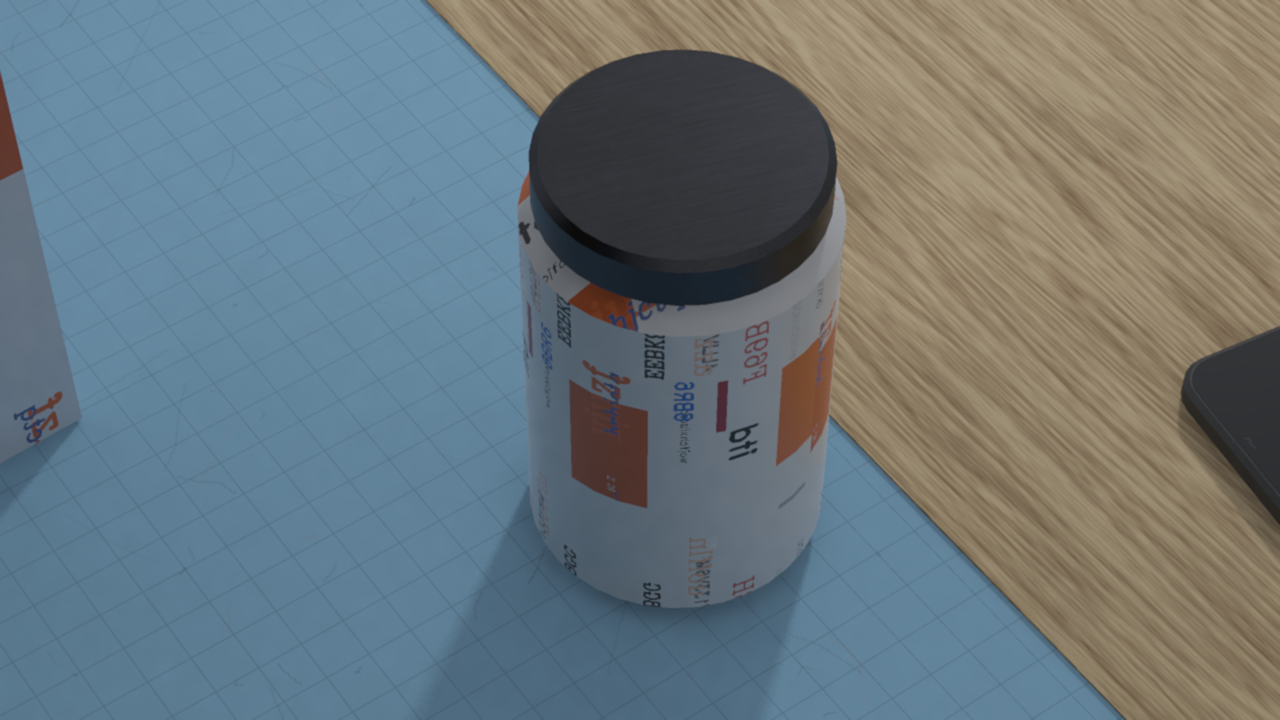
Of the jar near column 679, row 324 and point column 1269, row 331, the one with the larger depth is point column 1269, row 331.
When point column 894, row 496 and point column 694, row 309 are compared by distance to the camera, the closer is point column 694, row 309.
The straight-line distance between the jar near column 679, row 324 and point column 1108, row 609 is 6.2 inches.
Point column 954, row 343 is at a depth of 30.7 inches.
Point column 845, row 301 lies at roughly 31.0 inches from the camera.
